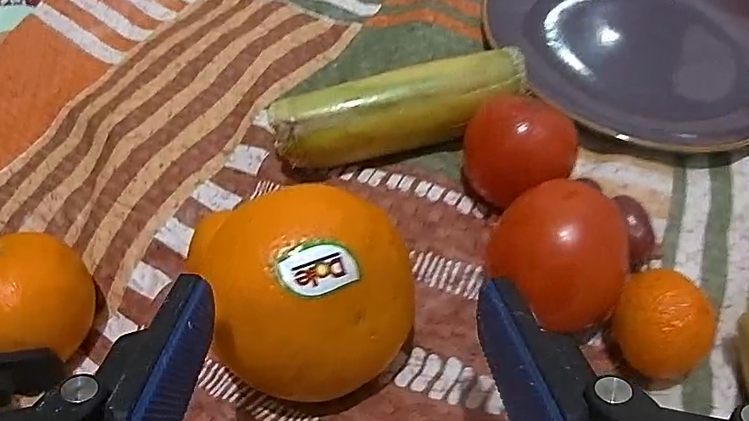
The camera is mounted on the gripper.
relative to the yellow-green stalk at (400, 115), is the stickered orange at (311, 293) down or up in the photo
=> down
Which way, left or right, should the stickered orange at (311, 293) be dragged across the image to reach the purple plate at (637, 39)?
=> right
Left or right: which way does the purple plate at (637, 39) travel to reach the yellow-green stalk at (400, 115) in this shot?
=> left
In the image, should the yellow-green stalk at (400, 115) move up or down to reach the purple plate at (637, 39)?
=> up
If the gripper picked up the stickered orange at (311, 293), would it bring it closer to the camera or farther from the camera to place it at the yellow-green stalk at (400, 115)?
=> farther
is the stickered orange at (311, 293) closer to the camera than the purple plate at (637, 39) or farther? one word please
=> closer
